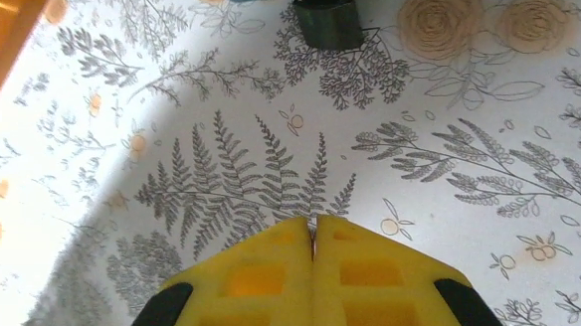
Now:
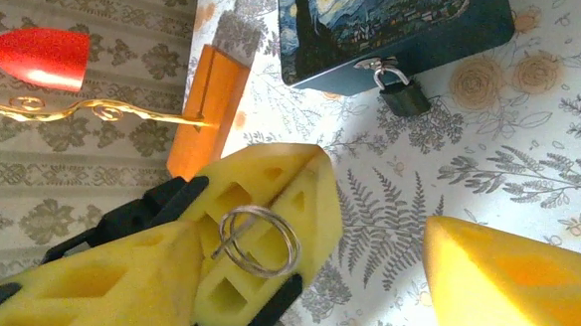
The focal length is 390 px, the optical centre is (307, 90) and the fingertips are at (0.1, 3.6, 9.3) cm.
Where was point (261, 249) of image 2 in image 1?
out of view
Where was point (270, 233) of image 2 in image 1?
out of view
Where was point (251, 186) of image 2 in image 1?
out of view
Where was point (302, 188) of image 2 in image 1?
out of view
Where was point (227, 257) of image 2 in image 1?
out of view
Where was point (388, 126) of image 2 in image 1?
[290, 59]
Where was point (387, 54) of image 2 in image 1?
out of view
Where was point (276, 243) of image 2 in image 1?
out of view
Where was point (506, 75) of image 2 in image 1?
[489, 17]
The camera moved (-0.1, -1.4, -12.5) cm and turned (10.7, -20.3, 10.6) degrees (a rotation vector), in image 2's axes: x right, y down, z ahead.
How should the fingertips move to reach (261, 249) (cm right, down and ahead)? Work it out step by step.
Same point in image 1: out of view, so can't triangulate
Depth by eye ≈ 12.0 cm
Right of the camera = (x − centre x) × depth ÷ focal length = (261 − 307) × 12.0 ÷ 390 = -1.4 cm
Down from the camera = (y − centre y) × depth ÷ focal length = (249 − 90) × 12.0 ÷ 390 = 4.9 cm
From the fingertips = (right, down, depth) − fingertips = (-1.4, 4.9, 12.0) − (0.1, 3.6, 9.3) = (-1.5, 1.3, 2.7) cm
Between the fingers? no
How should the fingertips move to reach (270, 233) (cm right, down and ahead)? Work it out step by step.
Same point in image 1: out of view, so can't triangulate
Depth by eye ≈ 12.1 cm
Right of the camera = (x − centre x) × depth ÷ focal length = (270 − 307) × 12.1 ÷ 390 = -1.1 cm
Down from the camera = (y − centre y) × depth ÷ focal length = (233 − 90) × 12.1 ÷ 390 = 4.4 cm
From the fingertips = (right, down, depth) − fingertips = (-1.1, 4.4, 12.1) − (0.1, 3.6, 9.3) = (-1.2, 0.8, 2.8) cm
Between the fingers? no
